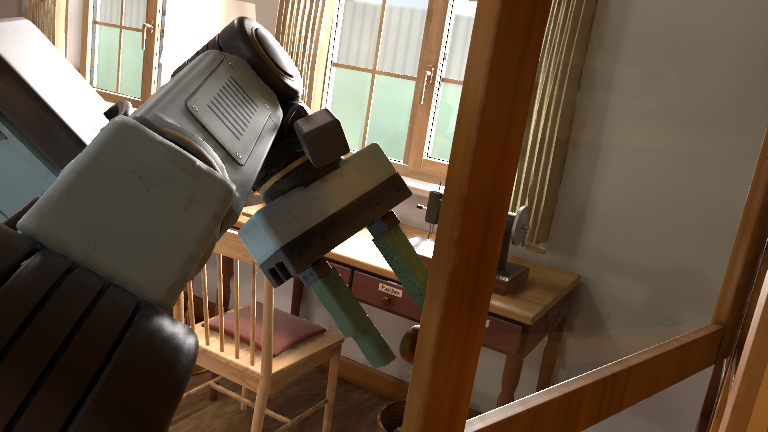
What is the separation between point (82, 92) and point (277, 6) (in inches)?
99.01

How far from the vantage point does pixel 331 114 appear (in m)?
0.39

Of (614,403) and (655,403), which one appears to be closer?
(614,403)

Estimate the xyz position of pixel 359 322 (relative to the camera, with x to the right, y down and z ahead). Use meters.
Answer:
(-0.016, 0.071, 0.451)

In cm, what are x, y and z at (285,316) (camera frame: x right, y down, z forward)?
(-34.7, 35.4, 238.0)

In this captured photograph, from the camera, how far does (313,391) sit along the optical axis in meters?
2.90

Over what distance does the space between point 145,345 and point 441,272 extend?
237 mm

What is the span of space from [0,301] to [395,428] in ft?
8.47

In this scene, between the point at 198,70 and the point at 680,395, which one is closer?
the point at 198,70

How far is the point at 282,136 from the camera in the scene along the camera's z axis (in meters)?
0.45

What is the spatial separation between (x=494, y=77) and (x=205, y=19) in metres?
2.30

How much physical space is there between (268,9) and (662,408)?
227.0 cm

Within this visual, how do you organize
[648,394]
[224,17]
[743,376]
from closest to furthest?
[743,376] → [648,394] → [224,17]

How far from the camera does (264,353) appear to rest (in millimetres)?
2023

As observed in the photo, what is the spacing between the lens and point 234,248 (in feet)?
6.46

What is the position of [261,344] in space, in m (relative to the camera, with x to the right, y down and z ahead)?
(-0.393, 0.412, 2.168)

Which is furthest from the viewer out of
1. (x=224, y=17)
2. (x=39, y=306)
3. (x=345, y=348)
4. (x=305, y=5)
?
(x=345, y=348)

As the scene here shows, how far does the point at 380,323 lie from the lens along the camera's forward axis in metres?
2.93

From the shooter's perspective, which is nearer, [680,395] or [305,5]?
[680,395]

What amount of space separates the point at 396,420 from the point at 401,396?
0.884 ft

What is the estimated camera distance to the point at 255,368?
207.6 cm

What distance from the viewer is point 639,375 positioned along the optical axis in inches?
26.20

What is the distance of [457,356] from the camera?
44.6 cm
